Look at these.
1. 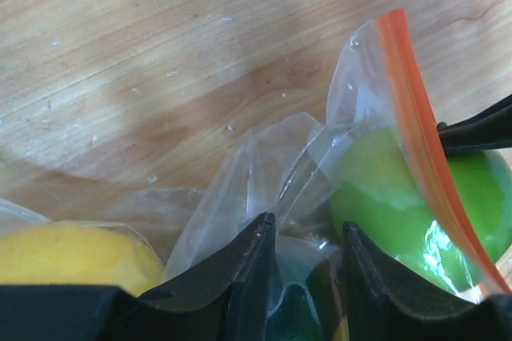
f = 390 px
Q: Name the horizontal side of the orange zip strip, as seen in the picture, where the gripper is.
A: left
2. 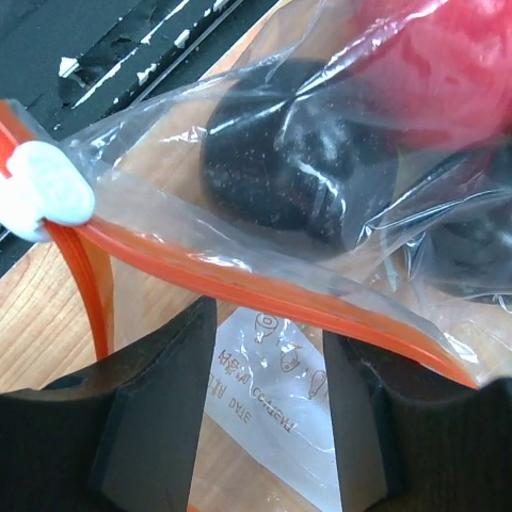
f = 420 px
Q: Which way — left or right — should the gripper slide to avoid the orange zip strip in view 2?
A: right
